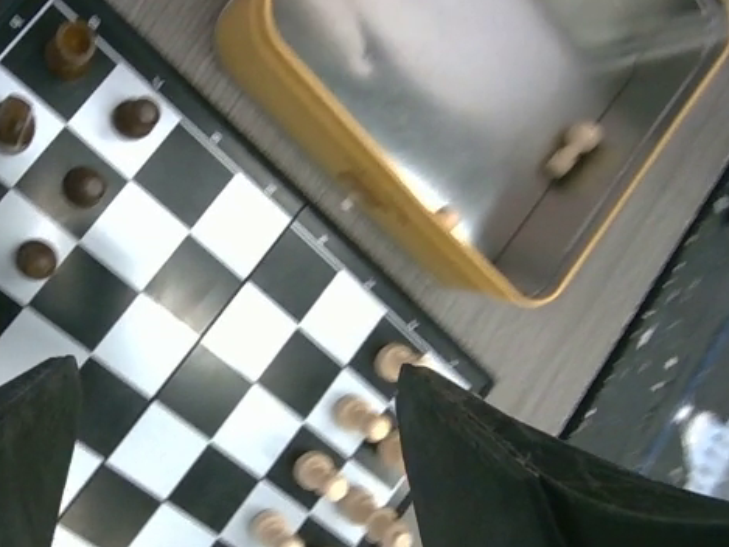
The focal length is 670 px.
So how far is the surface at 521,512 from the surface at 673,148 (centimeters)? No need to be exact.

39

So how far is the surface at 118,212 from the surface at 280,221 (centimeters)? No need to be exact.

7

So how far is the surface at 704,378 from the surface at 369,238 (centimeters)? No need to be exact.

26

Which is closest to the camera between the surface at 118,212 and the surface at 673,148?

surface at 118,212

What's the camera depth reading for the surface at 704,378 (centimeters)? No need to be exact.

46

